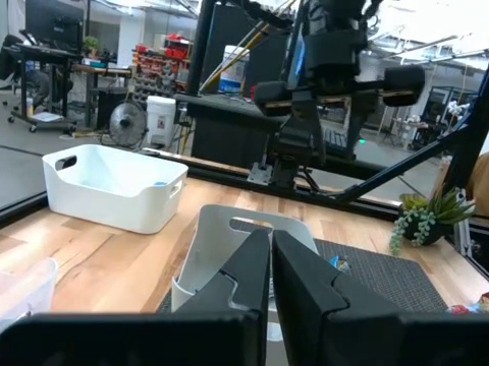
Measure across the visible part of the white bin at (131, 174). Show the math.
True size ≈ 24.9 cm
Opposite edges: (44, 171), (179, 202)
Apparent size = √((179 − 44)² + (202 − 171)²) = 139 px
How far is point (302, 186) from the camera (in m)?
1.012
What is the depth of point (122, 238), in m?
0.572
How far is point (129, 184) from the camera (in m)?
0.774
